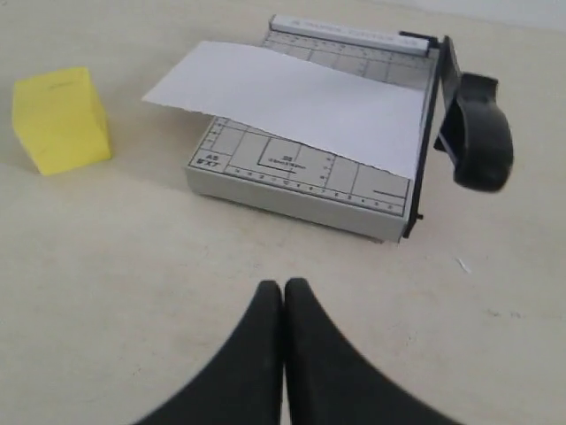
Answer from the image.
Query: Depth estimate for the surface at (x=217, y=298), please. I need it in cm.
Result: 32.4cm
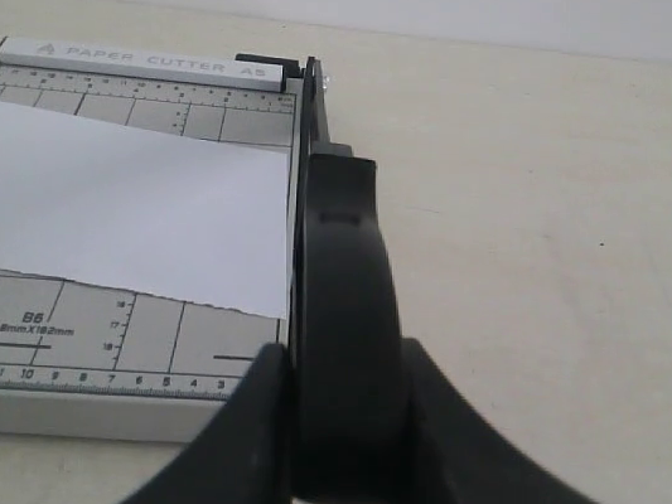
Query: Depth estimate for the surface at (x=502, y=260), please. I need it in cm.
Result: 36.1cm
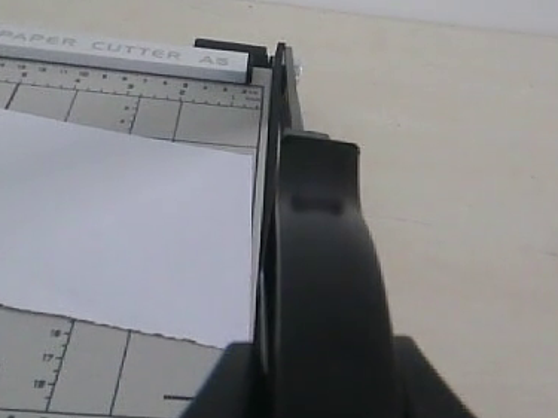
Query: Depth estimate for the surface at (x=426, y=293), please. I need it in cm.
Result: 35.1cm
